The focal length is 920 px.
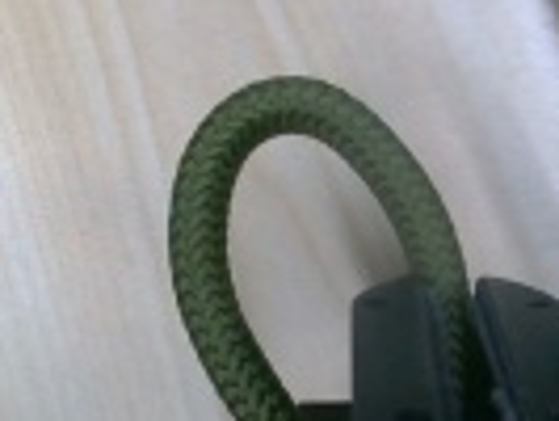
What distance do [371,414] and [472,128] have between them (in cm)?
6.7

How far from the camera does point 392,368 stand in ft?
0.28

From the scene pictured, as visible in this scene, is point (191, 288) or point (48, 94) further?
point (48, 94)

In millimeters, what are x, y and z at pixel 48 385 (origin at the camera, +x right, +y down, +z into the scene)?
(-35, 27, 144)

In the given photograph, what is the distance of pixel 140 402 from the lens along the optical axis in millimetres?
140

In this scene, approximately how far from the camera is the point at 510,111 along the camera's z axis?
133mm

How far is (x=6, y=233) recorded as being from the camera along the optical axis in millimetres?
150

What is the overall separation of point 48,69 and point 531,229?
81 millimetres

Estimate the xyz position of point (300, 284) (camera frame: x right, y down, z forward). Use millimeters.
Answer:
(3, 11, 137)

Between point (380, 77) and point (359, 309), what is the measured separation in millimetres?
52

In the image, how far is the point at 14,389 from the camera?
0.14 metres

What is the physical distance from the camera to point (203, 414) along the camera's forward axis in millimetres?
137

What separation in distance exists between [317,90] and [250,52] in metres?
0.04

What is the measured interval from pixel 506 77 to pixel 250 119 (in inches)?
1.95

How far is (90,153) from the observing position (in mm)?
149

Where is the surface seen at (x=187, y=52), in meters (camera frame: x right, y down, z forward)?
(-0.014, -0.024, 0.148)

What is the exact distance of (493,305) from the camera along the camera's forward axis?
0.10 m

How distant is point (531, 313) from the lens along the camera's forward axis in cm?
9.2
